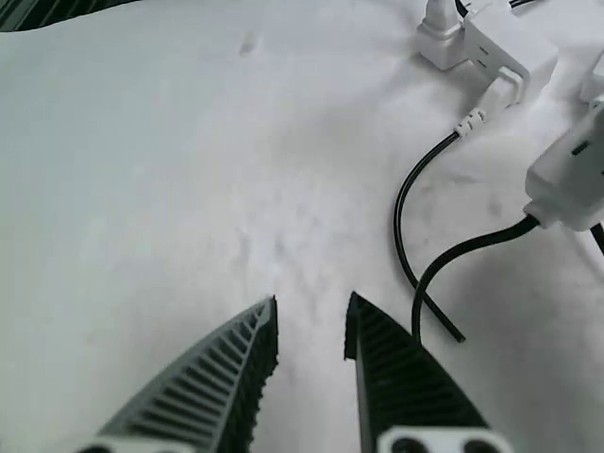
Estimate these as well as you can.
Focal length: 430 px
* **distance from camera to the bare white table at (x=141, y=189):** 28.5 cm
* **the surface at (x=46, y=368) z distance from camera:** 23.1 cm
* **camera range to the surface at (x=156, y=332):** 22.3 cm
* **the surface at (x=471, y=298) to the bare white table at (x=141, y=189) dist:** 21.4 cm
